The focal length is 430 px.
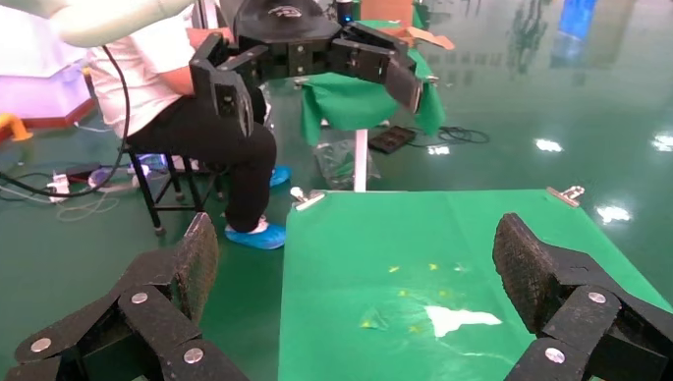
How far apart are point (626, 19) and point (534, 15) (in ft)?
2.83

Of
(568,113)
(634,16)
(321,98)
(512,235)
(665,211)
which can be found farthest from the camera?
(634,16)

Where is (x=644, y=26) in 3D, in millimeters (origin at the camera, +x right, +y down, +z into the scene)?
(2981, -1596, 4221)

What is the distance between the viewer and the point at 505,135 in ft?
8.18

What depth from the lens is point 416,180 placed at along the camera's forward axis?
210.8 centimetres

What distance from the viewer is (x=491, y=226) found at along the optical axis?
799mm

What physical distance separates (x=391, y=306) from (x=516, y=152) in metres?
1.96

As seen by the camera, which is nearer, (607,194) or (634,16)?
(607,194)

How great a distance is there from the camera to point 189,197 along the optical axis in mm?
1719

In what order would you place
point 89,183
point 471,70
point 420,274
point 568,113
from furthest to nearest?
point 471,70
point 568,113
point 89,183
point 420,274

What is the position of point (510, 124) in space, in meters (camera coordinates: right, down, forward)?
(1.049, -0.400, 2.618)

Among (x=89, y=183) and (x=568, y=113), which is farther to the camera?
(x=568, y=113)

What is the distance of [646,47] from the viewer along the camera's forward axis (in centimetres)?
374.7

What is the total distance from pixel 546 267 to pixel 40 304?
1.48 m

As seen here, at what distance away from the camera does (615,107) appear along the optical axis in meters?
2.79

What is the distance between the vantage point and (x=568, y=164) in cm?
223.7

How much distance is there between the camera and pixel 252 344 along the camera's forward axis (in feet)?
3.80

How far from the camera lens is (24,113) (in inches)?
75.20

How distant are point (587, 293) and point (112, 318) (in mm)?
109

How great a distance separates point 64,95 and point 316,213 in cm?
171.0

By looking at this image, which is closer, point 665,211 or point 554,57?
point 665,211

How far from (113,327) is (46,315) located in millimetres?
1386

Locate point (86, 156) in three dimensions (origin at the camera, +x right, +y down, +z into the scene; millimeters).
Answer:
(-1060, -144, 1786)
